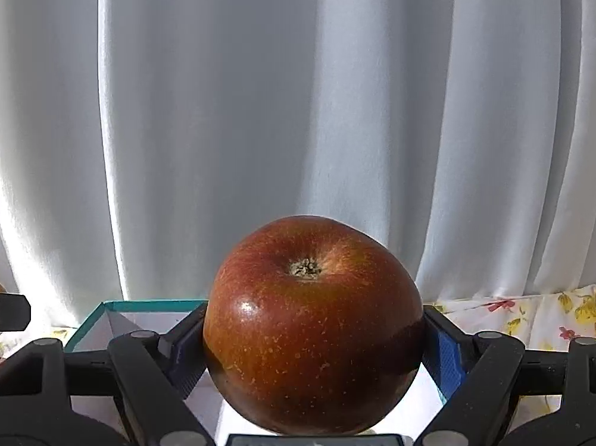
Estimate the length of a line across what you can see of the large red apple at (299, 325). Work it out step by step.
Physical size: about 5.7 cm
Edges: (203, 325), (424, 325)
Size in pixels = 424 - 203 = 221 px
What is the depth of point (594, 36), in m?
0.379
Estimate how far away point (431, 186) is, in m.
0.461
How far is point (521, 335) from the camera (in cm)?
45.4
